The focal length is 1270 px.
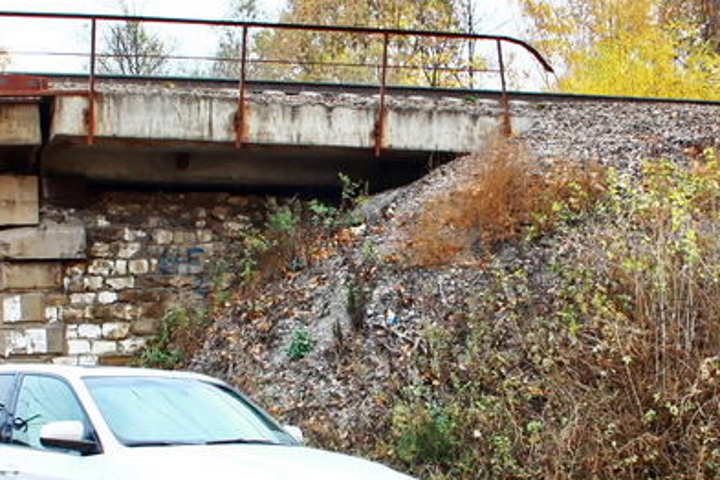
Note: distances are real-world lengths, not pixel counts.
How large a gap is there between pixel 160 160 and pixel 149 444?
9.26 m

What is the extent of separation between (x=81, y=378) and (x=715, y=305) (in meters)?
6.99

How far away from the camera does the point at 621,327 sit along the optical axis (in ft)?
41.3

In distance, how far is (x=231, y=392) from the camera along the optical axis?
28.1 feet

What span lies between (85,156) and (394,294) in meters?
4.42

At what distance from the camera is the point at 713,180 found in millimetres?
15035

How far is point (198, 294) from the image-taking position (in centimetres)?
1639

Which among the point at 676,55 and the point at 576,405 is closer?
the point at 576,405

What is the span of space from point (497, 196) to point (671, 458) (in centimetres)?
431

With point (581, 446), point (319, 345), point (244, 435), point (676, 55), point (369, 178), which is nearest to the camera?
point (244, 435)

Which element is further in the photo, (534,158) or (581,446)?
(534,158)

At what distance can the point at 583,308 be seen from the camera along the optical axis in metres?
13.0

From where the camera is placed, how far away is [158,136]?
1531 centimetres

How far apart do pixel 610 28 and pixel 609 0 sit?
2.52 feet

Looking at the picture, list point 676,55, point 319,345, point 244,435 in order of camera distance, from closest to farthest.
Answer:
point 244,435 → point 319,345 → point 676,55

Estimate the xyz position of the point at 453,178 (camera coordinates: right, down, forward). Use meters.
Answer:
(1.17, -0.76, 16.09)

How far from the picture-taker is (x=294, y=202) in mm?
16996

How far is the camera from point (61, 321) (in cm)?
1560

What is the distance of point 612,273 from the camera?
13.3 meters

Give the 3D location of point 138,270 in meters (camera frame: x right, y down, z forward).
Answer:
(-2.83, 0.39, 16.17)

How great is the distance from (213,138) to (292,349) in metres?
2.88

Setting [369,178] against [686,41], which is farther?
[686,41]

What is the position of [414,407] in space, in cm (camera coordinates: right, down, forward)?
(54, 167, 1257)
